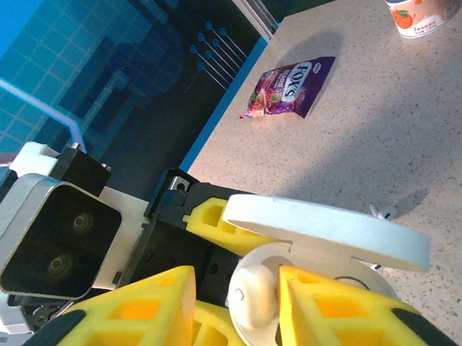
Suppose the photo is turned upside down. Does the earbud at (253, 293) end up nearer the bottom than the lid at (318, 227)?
no
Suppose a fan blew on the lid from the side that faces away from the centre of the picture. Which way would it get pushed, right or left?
left
